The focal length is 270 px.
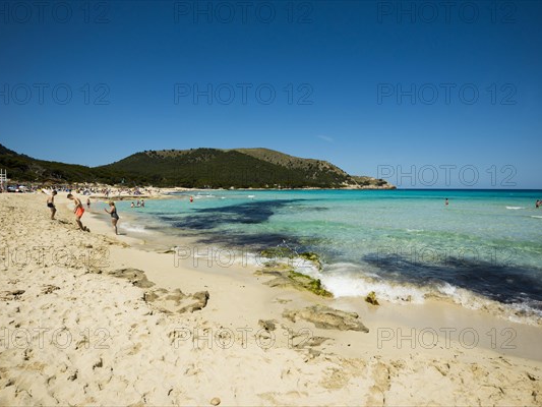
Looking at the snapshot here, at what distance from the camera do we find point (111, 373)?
3.92 meters

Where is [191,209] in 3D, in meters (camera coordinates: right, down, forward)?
(-11.61, 0.89, 39.33)

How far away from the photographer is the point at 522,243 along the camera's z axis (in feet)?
52.2

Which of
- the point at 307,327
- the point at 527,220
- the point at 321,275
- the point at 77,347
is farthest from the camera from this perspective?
the point at 527,220

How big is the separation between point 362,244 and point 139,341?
42.6 feet

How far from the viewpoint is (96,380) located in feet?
12.4

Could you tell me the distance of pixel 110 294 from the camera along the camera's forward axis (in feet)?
21.7

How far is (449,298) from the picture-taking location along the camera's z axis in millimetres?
8279

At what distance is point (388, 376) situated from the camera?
4375 millimetres

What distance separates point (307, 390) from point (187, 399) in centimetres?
169

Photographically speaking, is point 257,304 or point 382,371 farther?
point 257,304

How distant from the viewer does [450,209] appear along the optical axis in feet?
142

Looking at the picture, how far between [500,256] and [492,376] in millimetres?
11367

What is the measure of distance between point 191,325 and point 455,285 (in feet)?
29.1

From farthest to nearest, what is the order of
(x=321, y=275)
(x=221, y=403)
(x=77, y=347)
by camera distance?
1. (x=321, y=275)
2. (x=77, y=347)
3. (x=221, y=403)

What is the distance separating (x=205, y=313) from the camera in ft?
21.5

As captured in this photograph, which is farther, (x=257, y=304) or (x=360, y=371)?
(x=257, y=304)

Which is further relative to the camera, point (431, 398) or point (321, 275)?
point (321, 275)

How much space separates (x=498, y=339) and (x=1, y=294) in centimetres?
1113

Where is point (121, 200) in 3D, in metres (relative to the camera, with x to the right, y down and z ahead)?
(-30.63, -0.42, 55.20)

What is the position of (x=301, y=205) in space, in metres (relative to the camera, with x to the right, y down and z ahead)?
(5.59, 0.37, 49.14)

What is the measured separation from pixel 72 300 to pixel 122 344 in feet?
7.82

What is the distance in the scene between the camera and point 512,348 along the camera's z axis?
5735 millimetres
